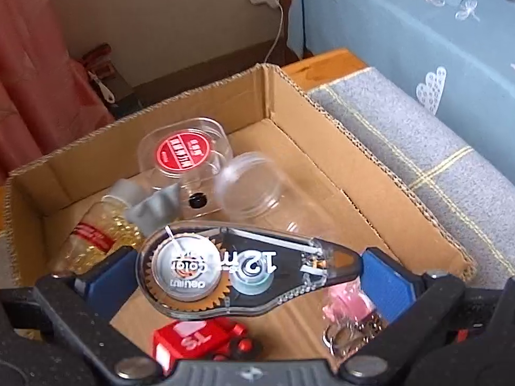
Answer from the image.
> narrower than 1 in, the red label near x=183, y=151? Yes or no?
No
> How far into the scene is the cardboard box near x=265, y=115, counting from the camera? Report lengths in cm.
38.6 cm
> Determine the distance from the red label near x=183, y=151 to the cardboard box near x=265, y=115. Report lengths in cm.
11.0 cm
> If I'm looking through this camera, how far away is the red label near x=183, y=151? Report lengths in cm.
30.7 cm
